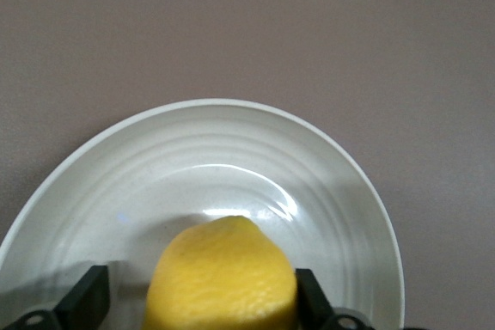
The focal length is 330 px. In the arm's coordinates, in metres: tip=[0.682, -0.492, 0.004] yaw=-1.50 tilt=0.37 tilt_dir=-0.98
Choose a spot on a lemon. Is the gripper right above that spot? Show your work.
Lemon: pixel (221, 304)
Spot straight below the gripper: (201, 286)
Error right in the picture: about -0.006 m (as if seen from straight overhead; perspective puts the point's pixel right of the landing spot)
Error up in the picture: about 0.006 m (as if seen from straight overhead; perspective puts the point's pixel below the landing spot)
Picture right, in the arm's axes = (cos(yaw), sin(yaw)) = (cos(-1.50), sin(-1.50)) = (0.071, -0.997)
Picture up, in the arm's axes = (-sin(yaw), cos(yaw)) = (0.997, 0.071)
Move = error right * picture right + error up * picture up = -0.006 * (0.071, -0.997) + 0.006 * (0.997, 0.071) = (0.006, 0.006) m
Target = tip + move = (0.682, -0.492) + (0.006, 0.006) = (0.688, -0.486) m
Length of the move = sqrt(0.006^2 + 0.006^2) = 0.008 m
Lined up (within 0.02 m)? 0.008 < 0.02, so yes
